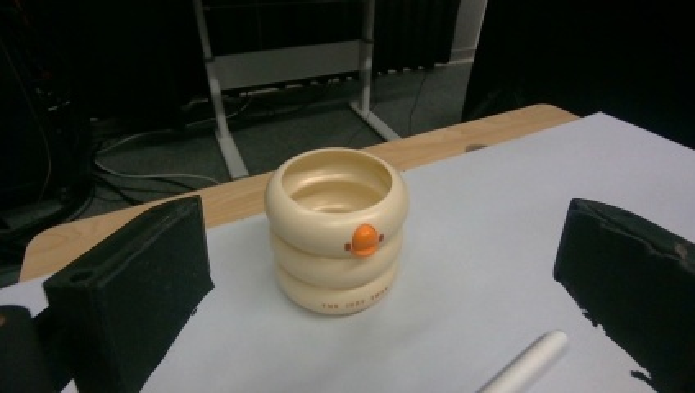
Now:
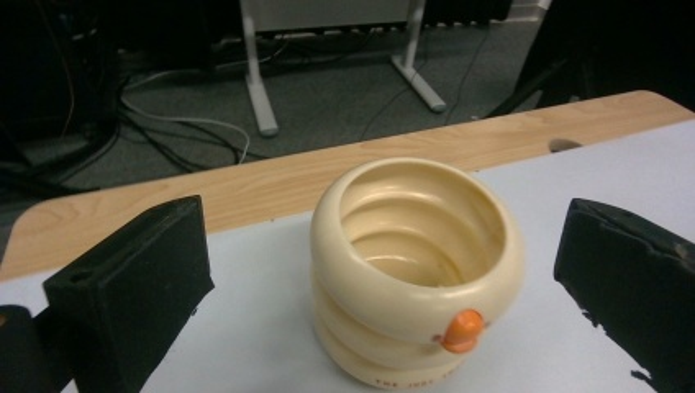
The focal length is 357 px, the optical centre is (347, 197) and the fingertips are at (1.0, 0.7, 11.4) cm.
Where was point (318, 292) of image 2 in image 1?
[275, 240]
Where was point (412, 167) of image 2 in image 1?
[332, 156]
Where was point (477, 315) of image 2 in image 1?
[371, 227]
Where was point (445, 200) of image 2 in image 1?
[356, 175]
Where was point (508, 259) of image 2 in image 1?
[392, 195]
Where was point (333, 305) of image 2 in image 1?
[284, 243]
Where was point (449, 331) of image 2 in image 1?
[354, 239]
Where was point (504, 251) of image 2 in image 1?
[390, 190]
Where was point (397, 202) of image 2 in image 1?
[327, 185]
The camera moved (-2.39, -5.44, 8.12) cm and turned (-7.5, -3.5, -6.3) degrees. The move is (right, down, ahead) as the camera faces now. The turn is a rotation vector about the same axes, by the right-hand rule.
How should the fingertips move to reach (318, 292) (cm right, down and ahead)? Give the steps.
Same point in image 1: (275, 240)
Lens distortion: small
Corrected for the turn = (275, 240) rotated by (7.5, 3.5, 6.3) degrees = (296, 186)
Shift in y = 186 − 292 = -106 px
Pixels from centre = 186 − 197 = -11 px
Depth = (focal length × move down − pixels from centre × move ahead) / shift = (357 × (-5.44) − (-11) × 8.12) / (-106) = (-1942.08 − (-89.32)) / (-106) = -1852.76 / (-106) = 17.5 cm
Right of the camera = (x − centre x) × depth / focal length = (318 − 347) × 17.5 / 357 = -1.4 cm
Down from the camera = (y − centre y) × depth / focal length = (292 − 197) × 17.5 / 357 = 4.7 cm
From the fingertips = (right, down, depth) − fingertips = (-1.4, 4.7, 17.5) − (1.0, 0.7, 11.4) = (-2.4, 4.0, 6.1) cm
Between the fingers? no
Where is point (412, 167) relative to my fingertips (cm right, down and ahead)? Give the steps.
Same point in image 1: (332, 156)
Lens distortion: small
Corrected for the turn = (332, 156) rotated by (7.5, 3.5, 6.3) degrees = (361, 108)
Shift in y = 108 − 167 = -59 px
Pixels from centre = 108 − 197 = -89 px
Depth = (focal length × move down − pixels from centre × move ahead) / shift = (357 × (-5.44) − (-89) × 8.12) / (-59) = (-1942.08 − (-722.68)) / (-59) = -1219.4 / (-59) = 20.7 cm
Right of the camera = (x − centre x) × depth / focal length = (412 − 347) × 20.7 / 357 = 3.8 cm
Down from the camera = (y − centre y) × depth / focal length = (167 − 197) × 20.7 / 357 = -1.7 cm
From the fingertips = (right, down, depth) − fingertips = (3.8, -1.7, 20.7) − (1.0, 0.7, 11.4) = (2.8, -2.4, 9.3) cm
Between the fingers? no
